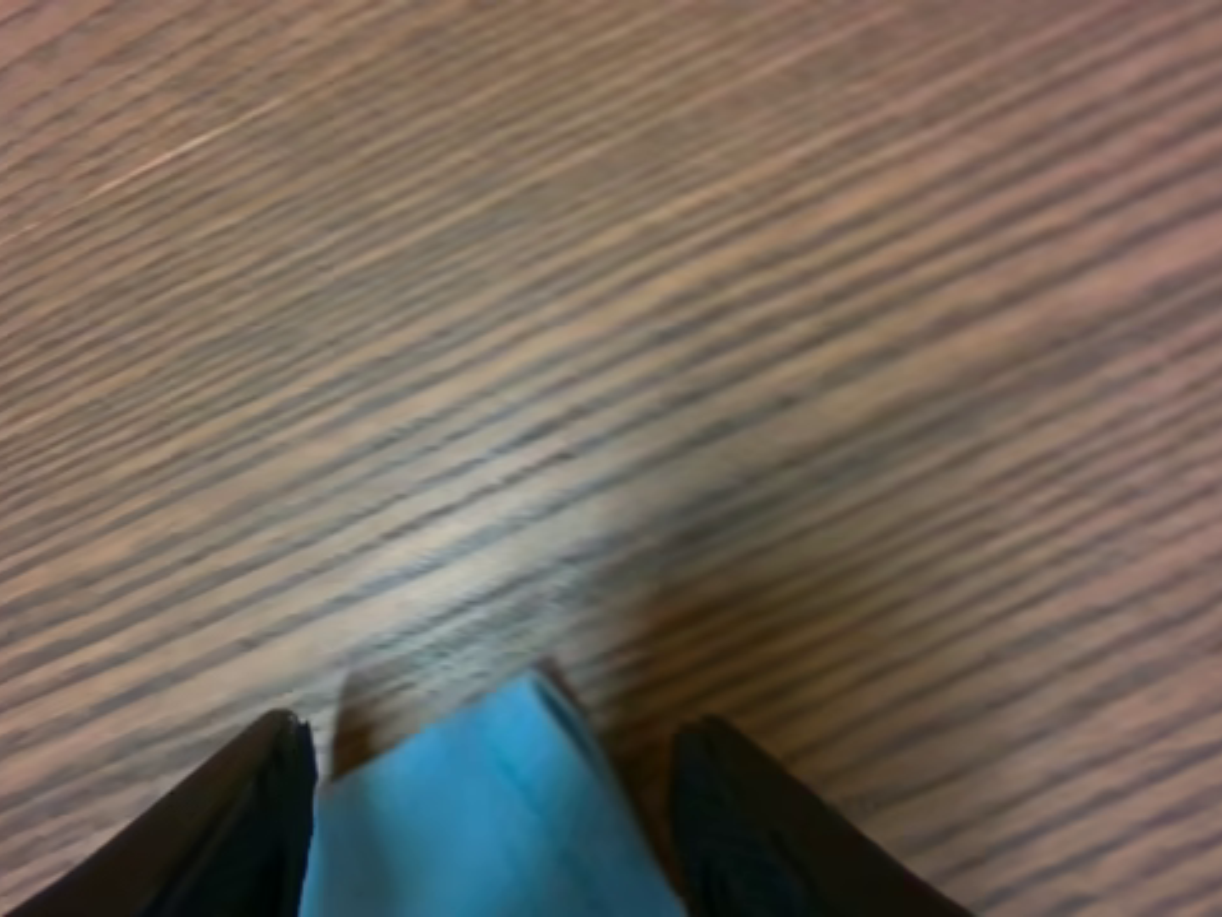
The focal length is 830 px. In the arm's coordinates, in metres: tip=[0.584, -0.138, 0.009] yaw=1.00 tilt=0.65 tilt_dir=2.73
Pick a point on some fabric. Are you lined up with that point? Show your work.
Fabric: pixel (477, 826)
Where the gripper would land, going straight down: (499, 744)
Error right in the picture ≈ -0.002 m
Error up in the picture ≈ -0.010 m
Picture right, in the arm's axes = (cos(yaw), sin(yaw)) = (cos(1.00), sin(1.00)) = (0.540, 0.841)
Picture up, in the arm's axes = (-sin(yaw), cos(yaw)) = (-0.841, 0.540)
Move = error right · picture right + error up · picture up = -0.002 · (0.540, 0.841) + (-0.010) · (-0.841, 0.540) = (0.007, -0.007) m
Target = tip + move = (0.584, -0.138) + (0.007, -0.007) = (0.591, -0.145) m
Length of the move = √(0.007² + (-0.007)²) = 0.010 m
Lined up (within 0.02 m)? 0.010 < 0.02, so yes
